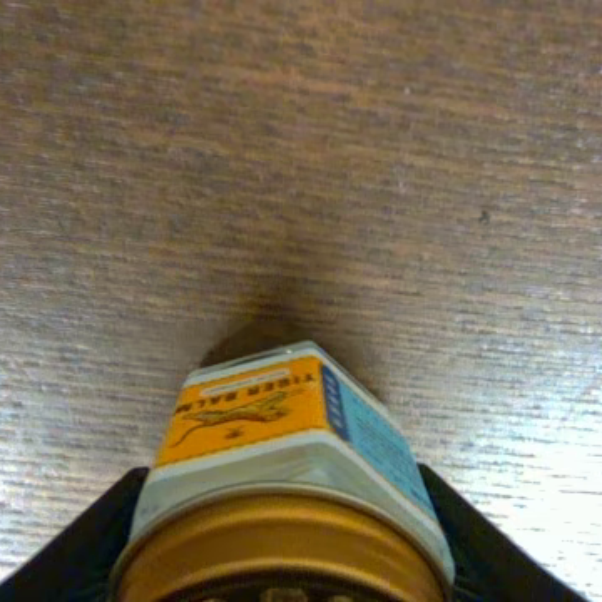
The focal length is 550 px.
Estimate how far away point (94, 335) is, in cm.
9.7
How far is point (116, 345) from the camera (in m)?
0.097
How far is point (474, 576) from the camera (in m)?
0.063
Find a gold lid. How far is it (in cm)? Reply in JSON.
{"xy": [276, 540], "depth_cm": 5.9}
